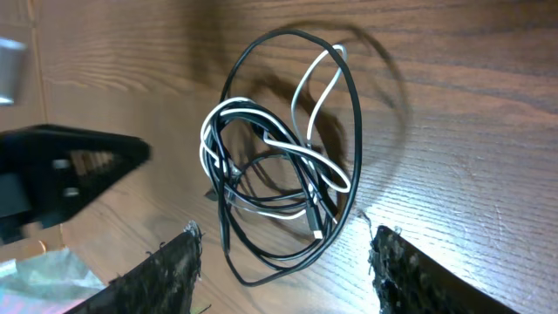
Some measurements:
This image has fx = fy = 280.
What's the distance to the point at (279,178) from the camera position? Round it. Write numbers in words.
Twenty-eight centimetres
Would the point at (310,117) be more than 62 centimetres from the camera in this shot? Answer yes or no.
No
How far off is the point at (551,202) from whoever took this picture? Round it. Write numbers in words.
Sixteen centimetres
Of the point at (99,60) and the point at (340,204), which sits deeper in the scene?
The point at (99,60)
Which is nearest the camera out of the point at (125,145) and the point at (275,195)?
The point at (125,145)
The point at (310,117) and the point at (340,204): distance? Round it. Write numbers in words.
Eight centimetres
